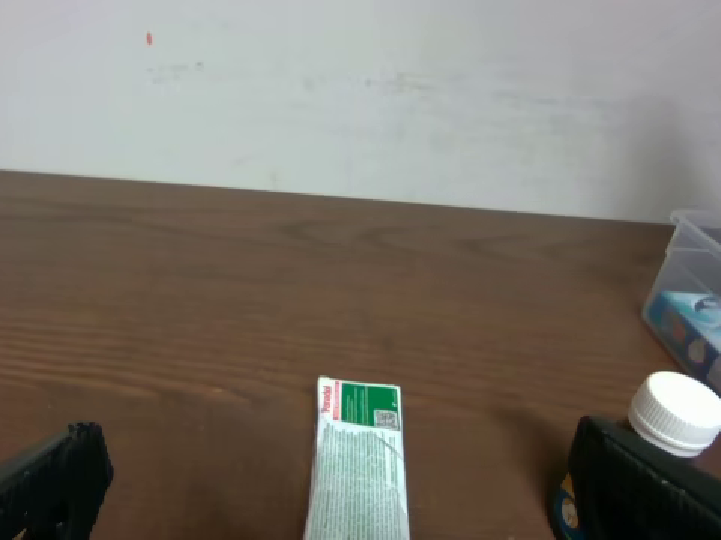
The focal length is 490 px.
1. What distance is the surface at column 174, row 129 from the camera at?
The image puts the surface at column 174, row 129 at a depth of 57.3 cm.
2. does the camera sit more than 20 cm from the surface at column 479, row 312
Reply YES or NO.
YES.
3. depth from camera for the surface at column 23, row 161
In this image, the depth of the surface at column 23, row 161 is roughly 59.0 cm.
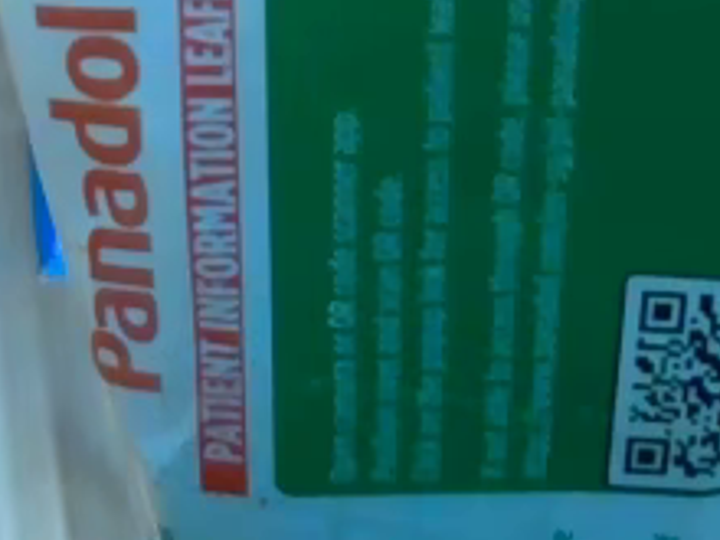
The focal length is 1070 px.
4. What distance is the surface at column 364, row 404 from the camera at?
The image puts the surface at column 364, row 404 at a depth of 6.4 cm.
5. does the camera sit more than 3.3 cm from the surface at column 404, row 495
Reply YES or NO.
YES.
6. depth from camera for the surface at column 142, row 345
In this image, the depth of the surface at column 142, row 345 is roughly 6.4 cm.
